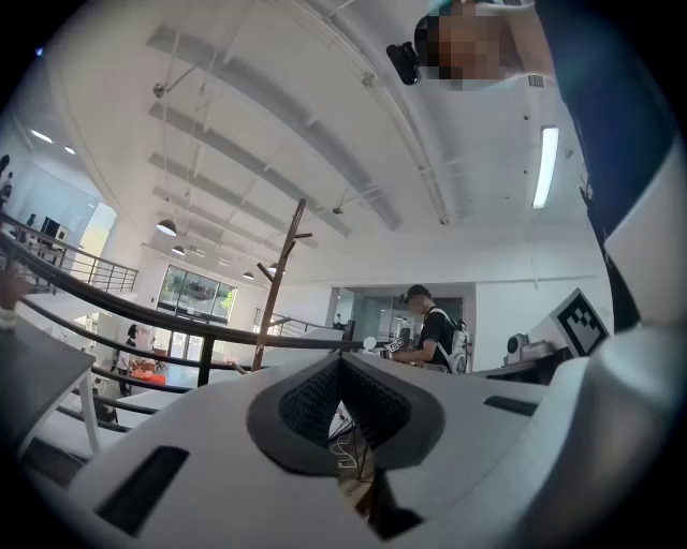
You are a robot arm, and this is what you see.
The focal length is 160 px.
The surface at (288, 218) appears at a camera distance of 428 cm.
From the viewpoint of this photo, the surface at (362, 335) is 479 cm away.
Taking depth into account, the surface at (288, 218) and the surface at (362, 335) are 410 cm apart.
The surface at (221, 254) has a depth from the camera of 560 cm.
The photo places the surface at (368, 382) at a depth of 7 cm.
From the viewpoint of this photo, the surface at (324, 204) is 369 cm away.
